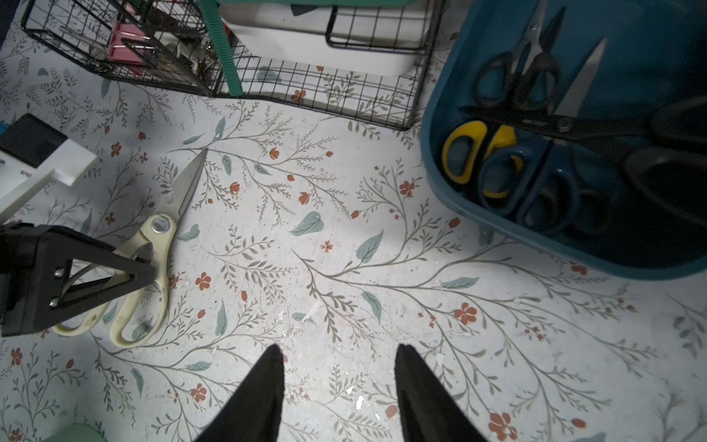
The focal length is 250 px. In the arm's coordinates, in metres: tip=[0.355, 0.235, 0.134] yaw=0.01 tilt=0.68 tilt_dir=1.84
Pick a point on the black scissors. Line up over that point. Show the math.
Black scissors: pixel (541, 63)
Spot straight below the gripper: (379, 310)
Offset right in the image ≈ 0.133 m
Offset up in the image ≈ 0.182 m
Image right, in the arm's axes = (cos(yaw), sin(yaw)) = (cos(0.01), sin(0.01)) = (1.000, 0.010)
Image up, in the arm's axes = (-sin(yaw), cos(yaw)) = (-0.010, 1.000)
Move = offset right · image right + offset up · image up = 0.133 · (1.000, 0.010) + 0.182 · (-0.010, 1.000) = (0.131, 0.183) m
Target = tip + move = (0.355, 0.235) + (0.131, 0.183) = (0.486, 0.418) m
Distance to move = √(0.131² + 0.183²) = 0.225 m
Lined up already (within 0.02 m)? 0.225 ≥ 0.02, so no
